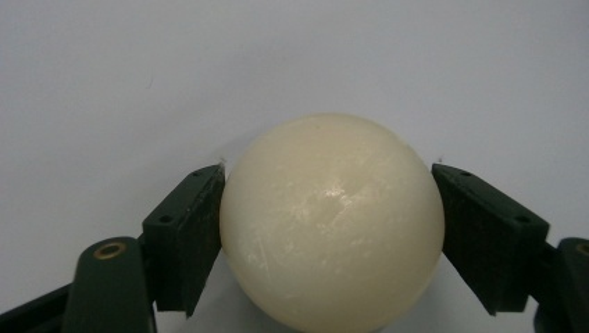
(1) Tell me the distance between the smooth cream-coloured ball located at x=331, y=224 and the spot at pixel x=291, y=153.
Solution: 2.2cm
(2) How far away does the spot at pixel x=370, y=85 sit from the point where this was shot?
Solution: 14.2cm
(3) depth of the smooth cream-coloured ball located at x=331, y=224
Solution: 7.1cm
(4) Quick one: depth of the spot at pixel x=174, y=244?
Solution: 6.5cm
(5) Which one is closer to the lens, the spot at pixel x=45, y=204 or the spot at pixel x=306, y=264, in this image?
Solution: the spot at pixel x=306, y=264
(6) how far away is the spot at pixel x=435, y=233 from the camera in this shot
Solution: 7.8cm
